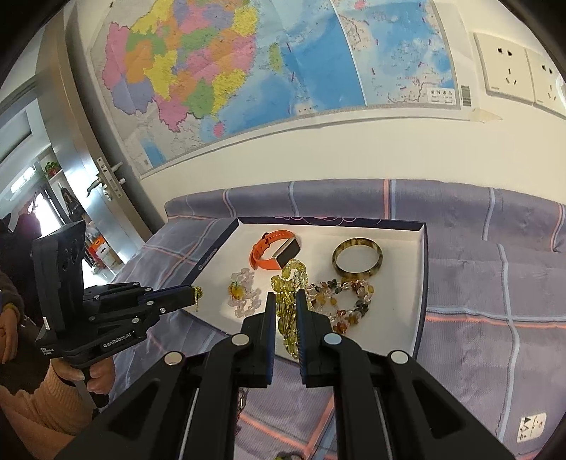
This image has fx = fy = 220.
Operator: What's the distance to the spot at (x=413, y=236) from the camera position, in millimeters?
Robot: Along the camera's viewing axis, the spot at (x=413, y=236) is 233 millimeters out.
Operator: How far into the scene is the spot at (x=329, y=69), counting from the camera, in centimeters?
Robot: Seen from the camera, the spot at (x=329, y=69) lies at a depth of 22 centimeters.
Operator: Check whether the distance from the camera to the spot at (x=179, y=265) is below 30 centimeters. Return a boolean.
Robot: false
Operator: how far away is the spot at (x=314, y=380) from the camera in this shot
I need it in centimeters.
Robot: In this image, the depth of the spot at (x=314, y=380) is roughly 7 centimeters.
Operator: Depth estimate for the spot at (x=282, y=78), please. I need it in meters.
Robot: The range from the camera to the spot at (x=282, y=78) is 0.25 meters.
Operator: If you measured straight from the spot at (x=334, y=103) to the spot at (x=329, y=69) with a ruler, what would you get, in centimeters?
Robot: The 3D distance between the spot at (x=334, y=103) and the spot at (x=329, y=69) comes to 5 centimeters.
